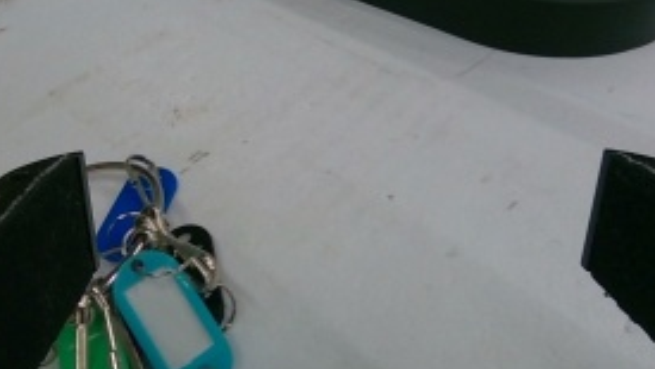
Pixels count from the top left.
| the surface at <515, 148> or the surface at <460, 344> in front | The surface at <460, 344> |
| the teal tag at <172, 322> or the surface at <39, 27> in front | The teal tag at <172, 322> |
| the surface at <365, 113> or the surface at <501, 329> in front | The surface at <501, 329> |
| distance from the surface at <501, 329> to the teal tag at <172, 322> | 3.9 in |
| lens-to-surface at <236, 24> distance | 11.4 in |
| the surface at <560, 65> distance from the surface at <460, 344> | 6.1 in |
